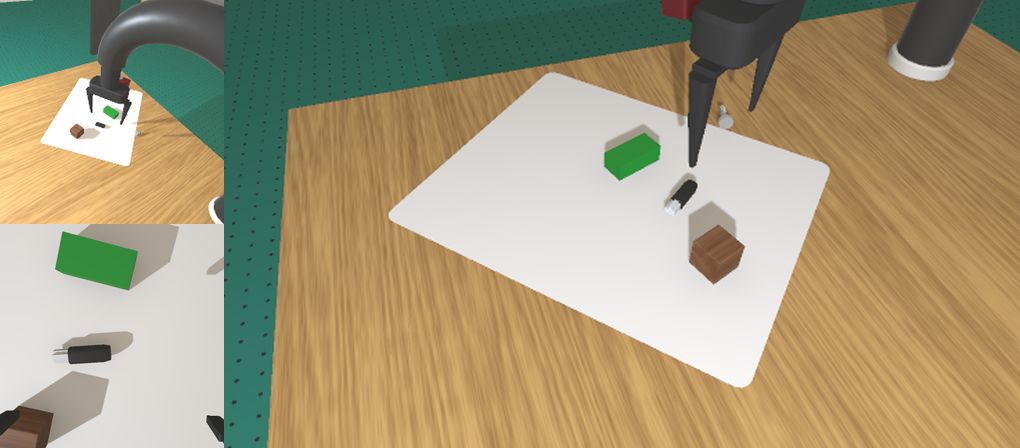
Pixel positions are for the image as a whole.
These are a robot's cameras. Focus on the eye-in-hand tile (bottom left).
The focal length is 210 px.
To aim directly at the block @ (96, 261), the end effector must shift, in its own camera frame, up.
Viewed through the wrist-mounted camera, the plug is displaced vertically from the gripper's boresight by 2.1cm up.
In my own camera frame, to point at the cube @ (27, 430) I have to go down.
